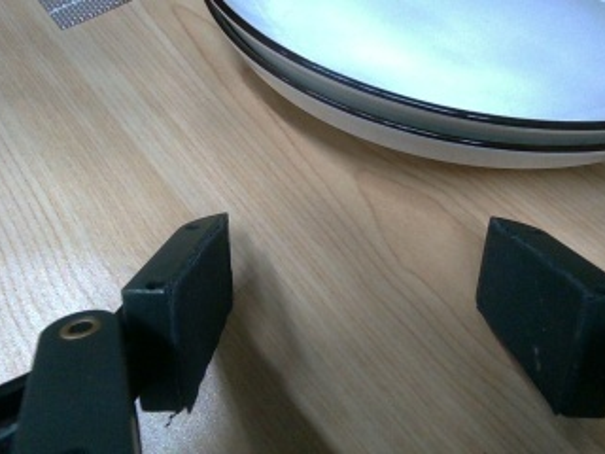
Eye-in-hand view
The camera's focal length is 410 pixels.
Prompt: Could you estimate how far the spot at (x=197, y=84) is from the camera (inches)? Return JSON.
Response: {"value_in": 5.7}

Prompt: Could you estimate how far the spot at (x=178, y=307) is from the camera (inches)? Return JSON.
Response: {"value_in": 2.6}

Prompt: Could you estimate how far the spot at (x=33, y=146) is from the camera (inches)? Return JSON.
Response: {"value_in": 5.2}

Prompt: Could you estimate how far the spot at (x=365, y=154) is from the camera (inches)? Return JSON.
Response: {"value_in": 5.0}

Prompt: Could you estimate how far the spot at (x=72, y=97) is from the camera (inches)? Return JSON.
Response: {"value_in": 5.6}

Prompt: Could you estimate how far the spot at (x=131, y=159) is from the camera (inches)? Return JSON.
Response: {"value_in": 5.1}

